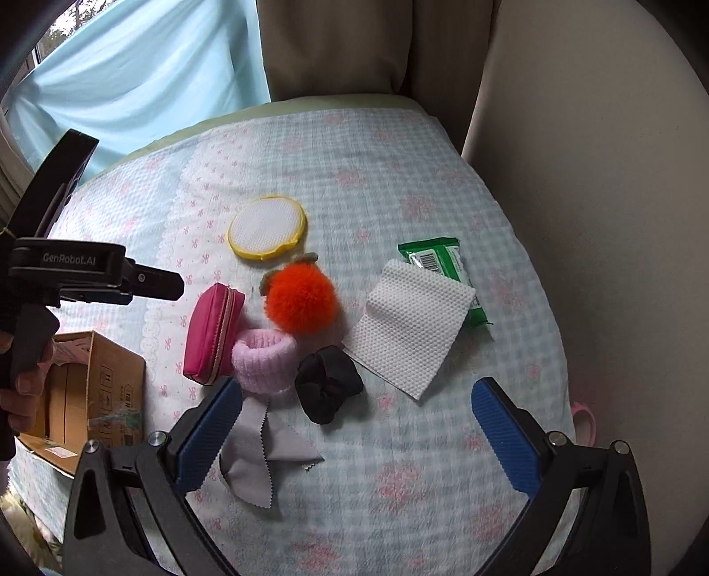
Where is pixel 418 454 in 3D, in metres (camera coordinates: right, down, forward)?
(0.060, 0.144, 0.225)

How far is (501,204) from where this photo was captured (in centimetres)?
56.4

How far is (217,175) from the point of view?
0.405 m

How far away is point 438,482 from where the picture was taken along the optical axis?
0.210 m

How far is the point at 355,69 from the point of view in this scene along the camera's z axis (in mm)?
490

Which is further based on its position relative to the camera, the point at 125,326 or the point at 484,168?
the point at 484,168

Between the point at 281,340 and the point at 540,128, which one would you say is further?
the point at 540,128

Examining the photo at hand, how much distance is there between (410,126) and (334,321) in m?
0.430

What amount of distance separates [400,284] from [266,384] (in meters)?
0.164

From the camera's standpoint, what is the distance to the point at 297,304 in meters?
0.237

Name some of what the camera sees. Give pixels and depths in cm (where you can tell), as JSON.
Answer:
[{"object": "black scrunchie", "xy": [328, 386], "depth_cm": 23.2}, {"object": "grey cleaning cloth", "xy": [253, 461], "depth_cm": 21.1}, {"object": "cardboard box", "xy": [111, 390]}, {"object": "white textured cloth", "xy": [412, 328], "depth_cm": 25.5}, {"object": "pink fuzzy band", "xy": [262, 359]}, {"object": "quilted bedspread", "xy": [443, 186], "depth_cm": 37.4}]

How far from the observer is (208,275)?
0.322m

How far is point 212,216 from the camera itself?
0.362 m

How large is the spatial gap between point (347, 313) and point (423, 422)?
13.9cm

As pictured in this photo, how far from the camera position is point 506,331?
0.904 feet

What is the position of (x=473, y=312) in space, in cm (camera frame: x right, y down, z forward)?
(12.1, 0.9, 26.1)

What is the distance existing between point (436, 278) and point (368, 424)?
0.156 meters

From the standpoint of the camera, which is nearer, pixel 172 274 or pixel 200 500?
pixel 172 274
